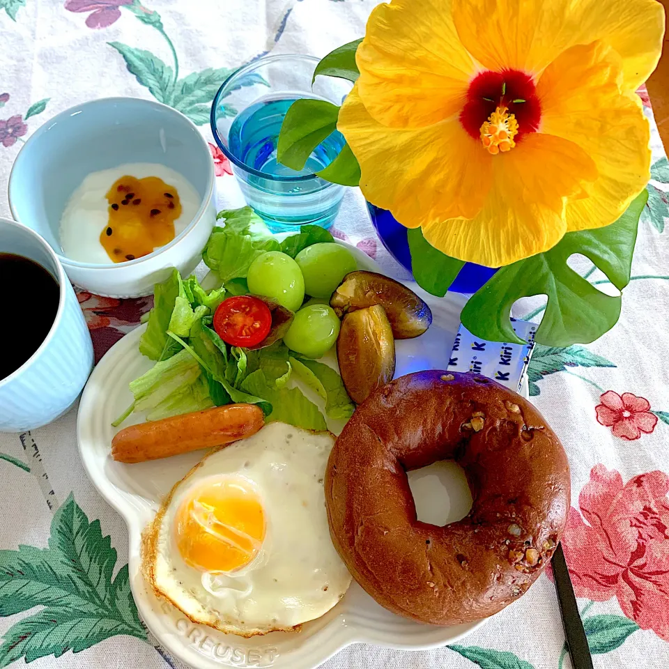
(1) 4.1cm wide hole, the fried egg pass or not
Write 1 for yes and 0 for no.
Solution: 0
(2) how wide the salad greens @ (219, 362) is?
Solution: 8.6cm
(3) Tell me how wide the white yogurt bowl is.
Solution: 9.2cm
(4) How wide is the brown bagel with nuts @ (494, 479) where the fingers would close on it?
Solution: 9.9cm
